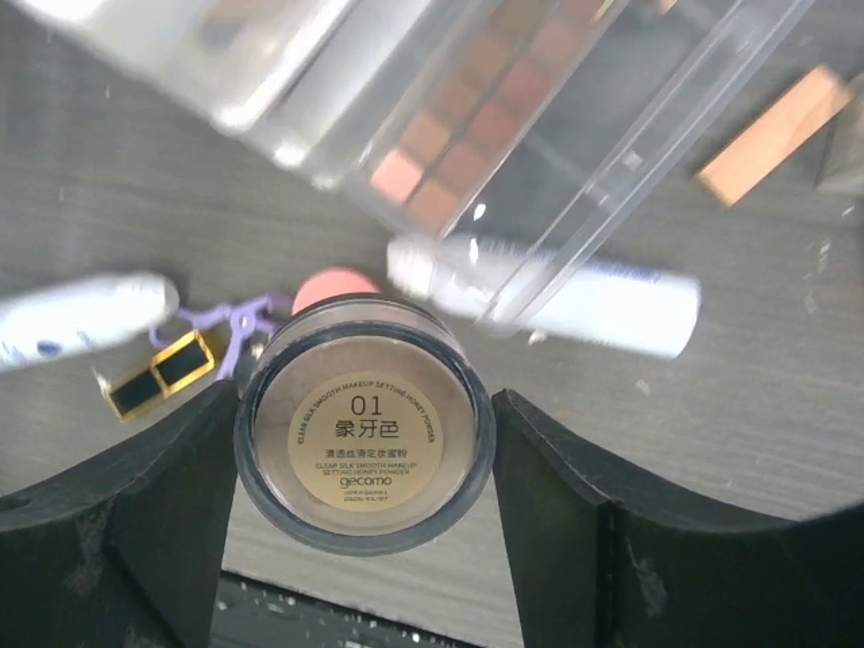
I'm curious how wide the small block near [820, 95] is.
1.0 inches.
